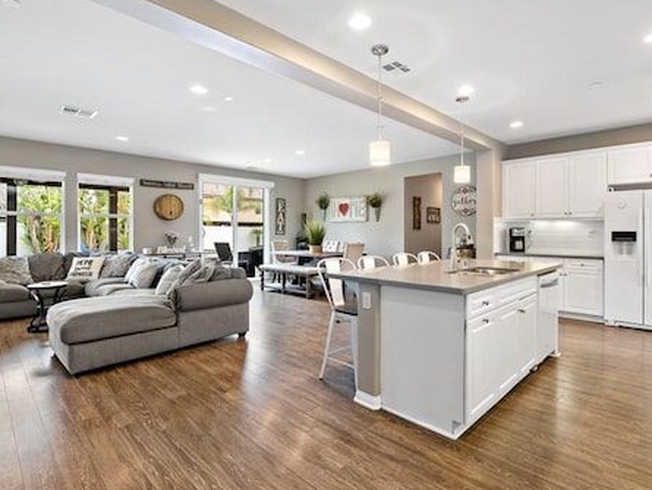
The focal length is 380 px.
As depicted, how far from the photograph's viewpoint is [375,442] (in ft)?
7.53

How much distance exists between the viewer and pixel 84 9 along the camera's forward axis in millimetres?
2581

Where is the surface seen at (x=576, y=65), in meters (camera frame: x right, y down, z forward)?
(2.25, -1.61, 3.25)

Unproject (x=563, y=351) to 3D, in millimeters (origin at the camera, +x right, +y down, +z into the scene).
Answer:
(2435, 1079, 3861)

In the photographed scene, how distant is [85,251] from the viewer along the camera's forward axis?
22.3 feet

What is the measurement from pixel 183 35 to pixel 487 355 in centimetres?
294

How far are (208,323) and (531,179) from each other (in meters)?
5.00

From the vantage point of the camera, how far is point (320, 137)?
237 inches

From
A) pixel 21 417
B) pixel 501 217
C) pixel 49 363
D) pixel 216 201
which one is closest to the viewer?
pixel 21 417

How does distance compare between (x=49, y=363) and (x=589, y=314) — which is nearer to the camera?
(x=49, y=363)

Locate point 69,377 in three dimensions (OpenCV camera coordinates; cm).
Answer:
(-216, 111, 335)

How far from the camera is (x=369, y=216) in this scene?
8.99 m

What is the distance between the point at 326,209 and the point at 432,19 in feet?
24.5

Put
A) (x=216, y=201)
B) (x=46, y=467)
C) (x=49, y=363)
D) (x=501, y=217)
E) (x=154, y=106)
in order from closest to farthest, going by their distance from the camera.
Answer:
(x=46, y=467), (x=49, y=363), (x=154, y=106), (x=501, y=217), (x=216, y=201)

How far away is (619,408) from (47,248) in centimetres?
808

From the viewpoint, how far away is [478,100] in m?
4.17

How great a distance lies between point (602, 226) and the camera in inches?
210

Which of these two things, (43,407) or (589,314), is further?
(589,314)

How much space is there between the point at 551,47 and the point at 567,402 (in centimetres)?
274

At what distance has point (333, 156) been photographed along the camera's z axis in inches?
297

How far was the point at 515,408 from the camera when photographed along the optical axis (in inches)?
105

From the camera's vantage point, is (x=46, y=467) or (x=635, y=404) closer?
(x=46, y=467)

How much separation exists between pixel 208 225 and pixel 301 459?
24.3 ft
